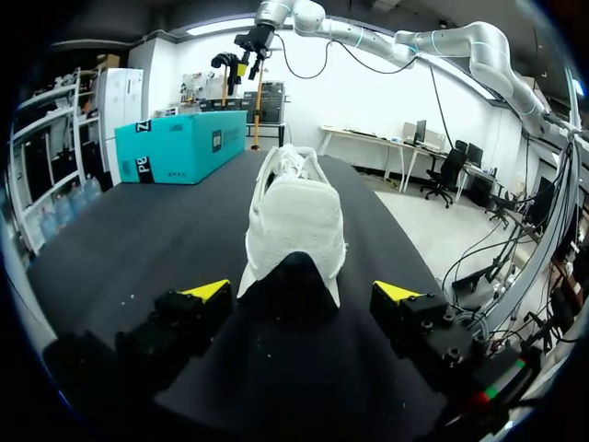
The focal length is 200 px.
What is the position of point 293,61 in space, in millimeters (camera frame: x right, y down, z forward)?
(-93, -2442, 2327)

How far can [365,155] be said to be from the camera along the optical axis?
319.5cm

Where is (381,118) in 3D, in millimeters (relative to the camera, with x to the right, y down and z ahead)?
(1405, -1676, 2789)

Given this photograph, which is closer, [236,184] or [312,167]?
[312,167]

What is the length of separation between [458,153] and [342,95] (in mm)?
2010

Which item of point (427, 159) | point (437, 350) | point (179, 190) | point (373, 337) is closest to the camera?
point (437, 350)

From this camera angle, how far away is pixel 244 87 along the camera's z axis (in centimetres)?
239.3

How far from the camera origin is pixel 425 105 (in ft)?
8.430

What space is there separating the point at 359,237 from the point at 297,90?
3081 millimetres

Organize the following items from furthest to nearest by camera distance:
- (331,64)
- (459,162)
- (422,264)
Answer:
(331,64), (459,162), (422,264)

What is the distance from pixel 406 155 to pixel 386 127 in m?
0.603

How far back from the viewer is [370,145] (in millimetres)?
3093

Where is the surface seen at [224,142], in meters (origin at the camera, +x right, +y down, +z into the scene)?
(-0.214, -0.213, 0.496)

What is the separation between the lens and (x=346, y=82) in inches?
98.66

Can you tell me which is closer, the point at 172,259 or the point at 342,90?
the point at 172,259

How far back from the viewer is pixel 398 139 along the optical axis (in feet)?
8.703

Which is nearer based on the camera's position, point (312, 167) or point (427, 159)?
point (312, 167)

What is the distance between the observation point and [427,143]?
280.4cm

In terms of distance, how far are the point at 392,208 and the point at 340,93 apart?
198.5 centimetres

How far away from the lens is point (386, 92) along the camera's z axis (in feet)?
8.360

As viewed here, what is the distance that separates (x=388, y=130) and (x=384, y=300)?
354.7 cm

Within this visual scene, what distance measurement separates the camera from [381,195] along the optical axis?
250.1 cm

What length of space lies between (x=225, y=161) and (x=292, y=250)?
0.503m
